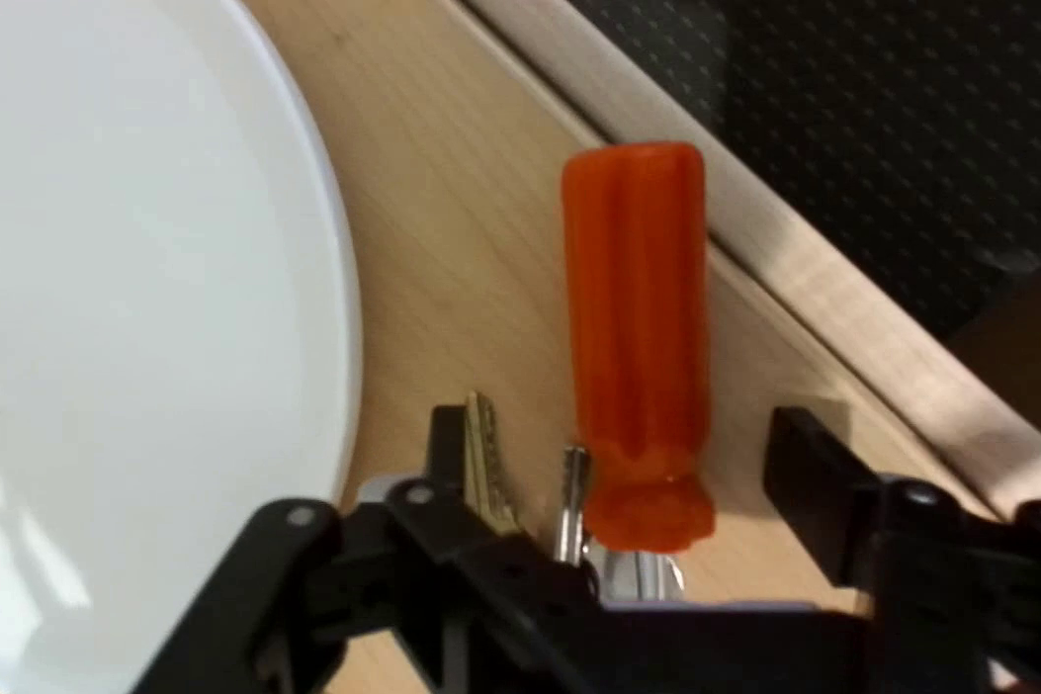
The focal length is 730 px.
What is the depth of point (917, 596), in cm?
8.9
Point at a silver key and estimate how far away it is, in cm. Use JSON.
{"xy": [569, 504], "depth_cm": 17.8}
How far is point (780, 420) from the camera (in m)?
0.16
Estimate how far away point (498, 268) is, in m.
0.18
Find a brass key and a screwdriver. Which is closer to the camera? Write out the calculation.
Brass key: pixel (484, 461), depth ≈ 18.1 cm
Screwdriver: pixel (643, 326), depth ≈ 15.5 cm
Comparison: 15.5 < 18.1
Closer to the camera: screwdriver
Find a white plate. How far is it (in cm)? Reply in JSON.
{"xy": [153, 297], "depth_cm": 21.6}
